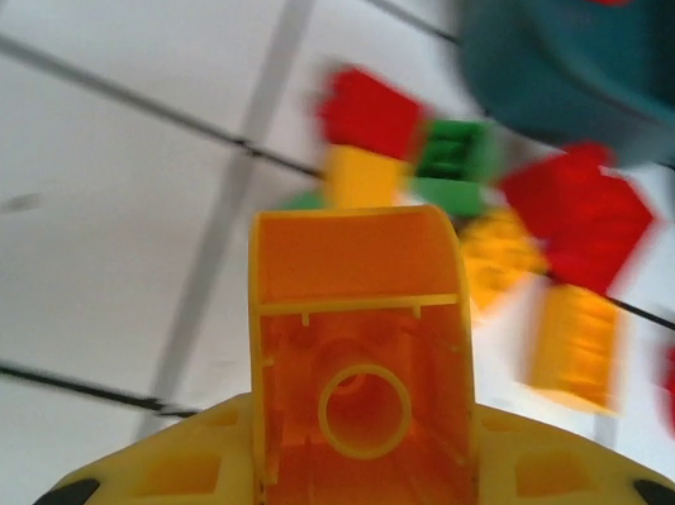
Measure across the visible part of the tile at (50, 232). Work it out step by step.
Real span ≈ 9.3 cm
Edge pixels: (4, 360), (99, 98)
Span in pixels = √((99 − 4)² + (360 − 98)²) = 279 px
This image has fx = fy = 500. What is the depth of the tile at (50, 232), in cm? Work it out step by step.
Distance from the camera = focal length × real span / span in pixels = 500 × 9.3 / 279 = 16.7 cm
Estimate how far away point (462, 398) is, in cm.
6.6
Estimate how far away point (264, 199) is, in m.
0.194
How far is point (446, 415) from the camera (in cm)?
7.0
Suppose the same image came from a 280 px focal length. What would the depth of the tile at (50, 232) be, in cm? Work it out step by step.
Distance from the camera = focal length × real span / span in pixels = 280 × 9.3 / 279 = 9.3 cm
